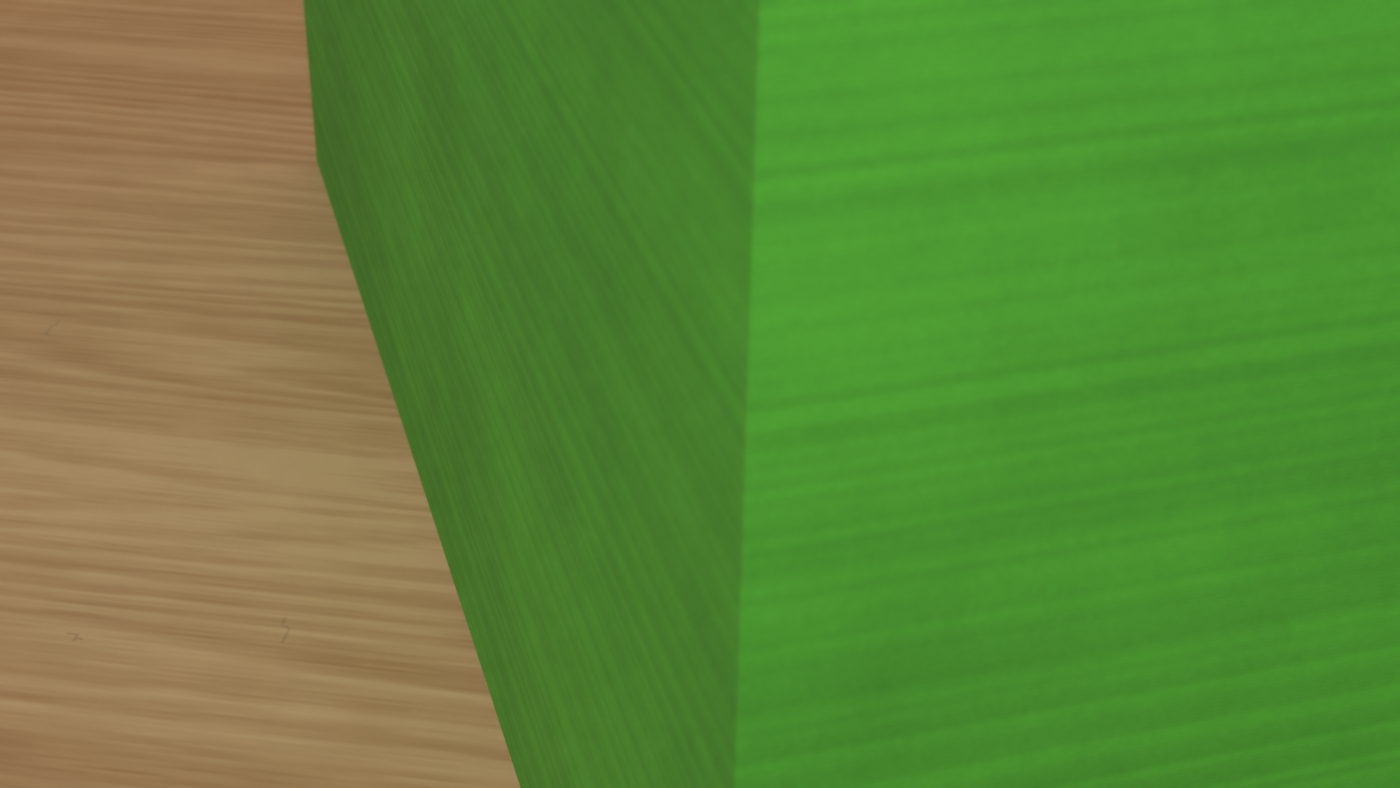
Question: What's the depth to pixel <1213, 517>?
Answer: 23.8 centimeters

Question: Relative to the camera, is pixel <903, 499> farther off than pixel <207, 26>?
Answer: no

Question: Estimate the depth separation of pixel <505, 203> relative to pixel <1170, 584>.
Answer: 8.8 centimeters

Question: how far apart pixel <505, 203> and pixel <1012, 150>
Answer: 13.7 centimeters

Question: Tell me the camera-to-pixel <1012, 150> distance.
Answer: 20.6 centimeters

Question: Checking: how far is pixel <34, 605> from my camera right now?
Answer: 44.1 centimeters

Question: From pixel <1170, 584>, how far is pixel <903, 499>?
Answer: 3.7 centimeters

